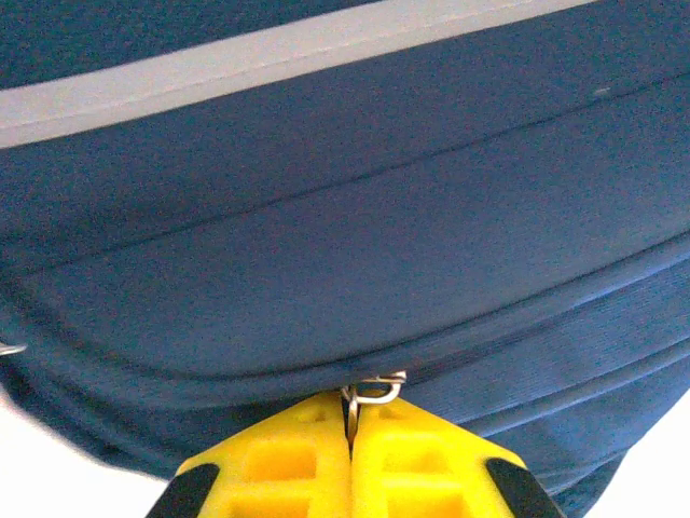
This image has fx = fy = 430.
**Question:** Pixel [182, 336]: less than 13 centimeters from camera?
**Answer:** yep

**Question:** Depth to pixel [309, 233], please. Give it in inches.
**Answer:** It's 3.3 inches away.

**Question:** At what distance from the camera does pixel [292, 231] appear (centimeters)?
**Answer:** Pixel [292, 231] sits about 8.2 centimeters away.

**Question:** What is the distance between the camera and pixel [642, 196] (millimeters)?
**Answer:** The depth is 96 millimeters.

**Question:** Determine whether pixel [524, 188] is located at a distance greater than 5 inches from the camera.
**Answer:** nope

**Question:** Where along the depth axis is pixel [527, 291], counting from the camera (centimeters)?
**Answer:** 9.2 centimeters from the camera.

